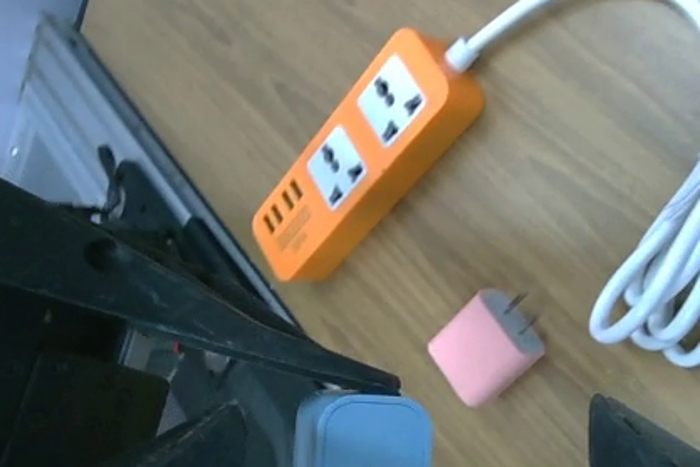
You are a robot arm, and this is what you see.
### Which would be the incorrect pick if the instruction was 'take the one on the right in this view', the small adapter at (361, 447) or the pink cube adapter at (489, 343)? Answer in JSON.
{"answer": "the small adapter"}

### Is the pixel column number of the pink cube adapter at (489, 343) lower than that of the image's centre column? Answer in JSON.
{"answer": "no"}

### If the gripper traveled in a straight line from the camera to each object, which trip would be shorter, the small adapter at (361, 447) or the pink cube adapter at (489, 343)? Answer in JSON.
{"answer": "the small adapter"}

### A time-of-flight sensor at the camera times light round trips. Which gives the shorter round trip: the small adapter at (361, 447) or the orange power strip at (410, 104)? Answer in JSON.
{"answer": "the small adapter"}

